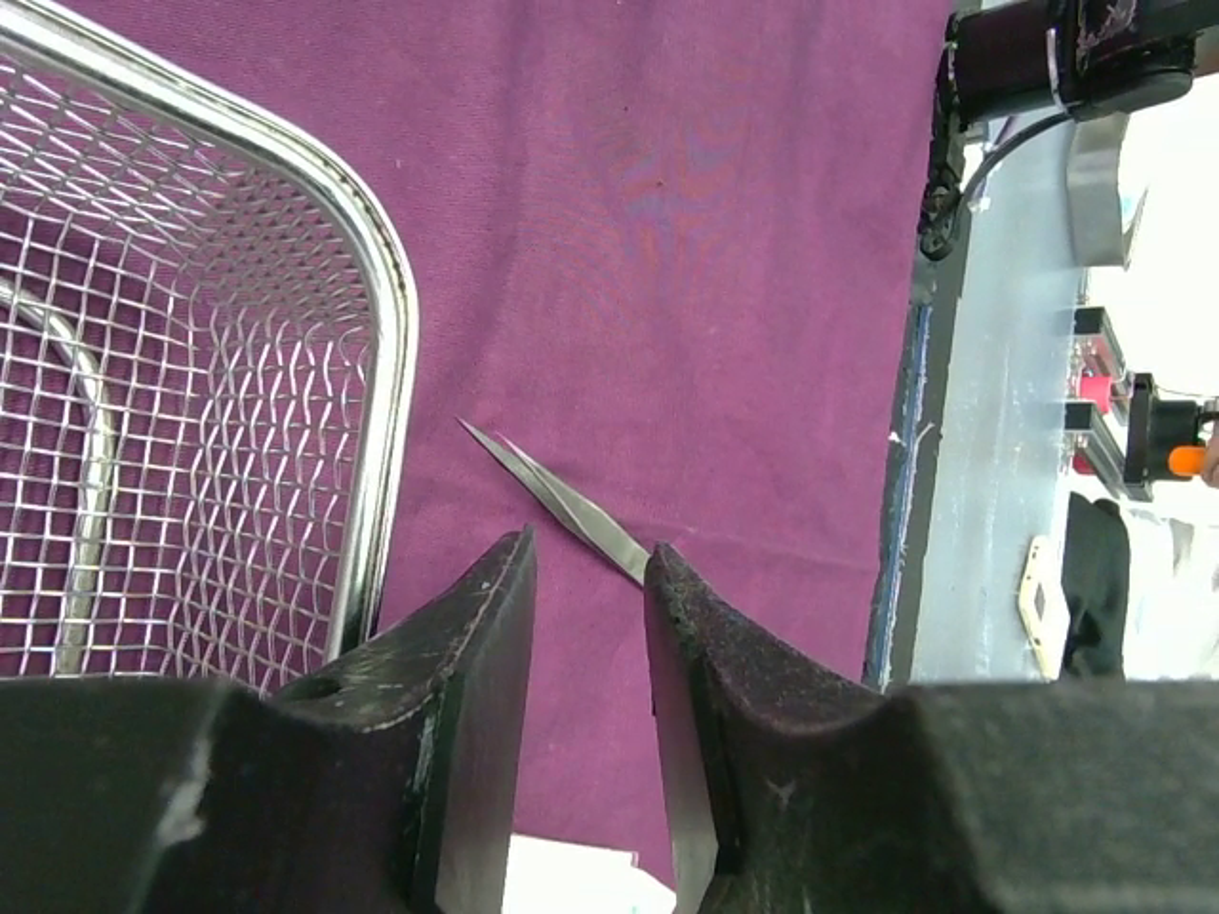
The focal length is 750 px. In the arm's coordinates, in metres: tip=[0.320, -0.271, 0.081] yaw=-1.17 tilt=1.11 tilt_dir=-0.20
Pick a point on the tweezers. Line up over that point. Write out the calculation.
Tweezers: pixel (585, 522)
Where the gripper would land: (408, 529)
Gap right in the picture ≈ 0.066 m
Gap up in the picture ≈ -0.004 m
Picture right, in the arm's axes = (cos(yaw), sin(yaw)) = (cos(-1.17), sin(-1.17)) = (0.390, -0.921)
Picture up, in the arm's axes = (-sin(yaw), cos(yaw)) = (0.921, 0.390)
Move = gap right · picture right + gap up · picture up = 0.066 · (0.390, -0.921) + (-0.004) · (0.921, 0.390) = (0.022, -0.062) m
New position = tip + move = (0.320, -0.271) + (0.022, -0.062) = (0.342, -0.333) m
Length of the move = √(0.022² + (-0.062)²) = 0.066 m
Lined up before moving (within 0.02 m)? 0.066 ≥ 0.02, so no
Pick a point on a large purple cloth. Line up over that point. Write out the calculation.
Large purple cloth: pixel (650, 198)
Where the gripper would land: (408, 529)
Gap right in the picture ≈ 0.096 m
Gap up in the picture ≈ 0.105 m
Picture right, in the arm's axes = (cos(yaw), sin(yaw)) = (cos(-1.17), sin(-1.17)) = (0.390, -0.921)
Picture up, in the arm's axes = (-sin(yaw), cos(yaw)) = (0.921, 0.390)
Move = gap right · picture right + gap up · picture up = 0.096 · (0.390, -0.921) + 0.105 · (0.921, 0.390) = (0.134, -0.047) m
New position = tip + move = (0.320, -0.271) + (0.134, -0.047) = (0.454, -0.318) m
Length of the move = √(0.134² + (-0.047)²) = 0.142 m
Lined up before moving (within 0.02 m)? 0.142 ≥ 0.02, so no
